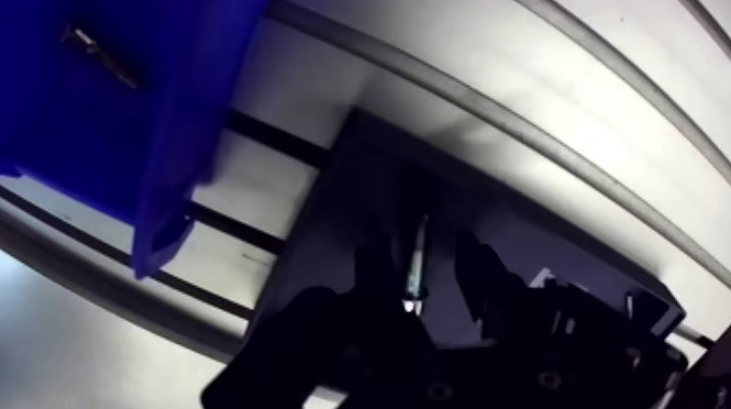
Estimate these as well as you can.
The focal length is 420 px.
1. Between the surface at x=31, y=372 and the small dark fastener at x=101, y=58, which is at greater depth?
The surface at x=31, y=372.
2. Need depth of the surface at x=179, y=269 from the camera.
~0.206m.
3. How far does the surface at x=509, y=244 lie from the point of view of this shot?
~0.188m.
